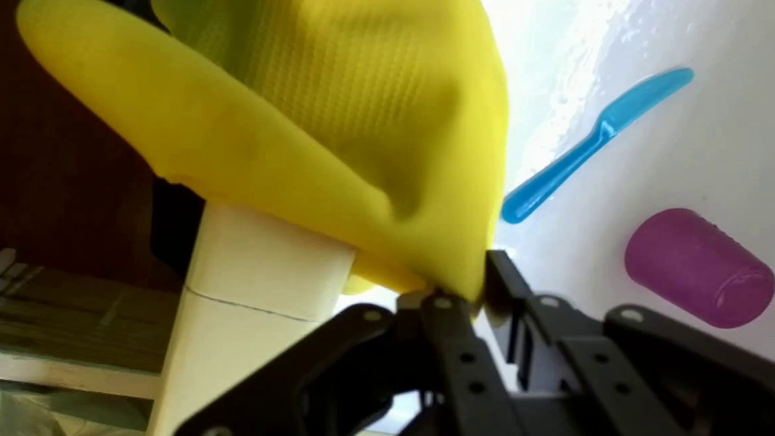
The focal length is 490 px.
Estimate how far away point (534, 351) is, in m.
0.122
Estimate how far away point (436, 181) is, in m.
0.149
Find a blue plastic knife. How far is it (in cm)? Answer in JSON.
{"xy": [663, 84], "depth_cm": 36.3}
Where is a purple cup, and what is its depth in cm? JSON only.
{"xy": [686, 261], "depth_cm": 37.1}
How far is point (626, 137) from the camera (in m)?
0.379
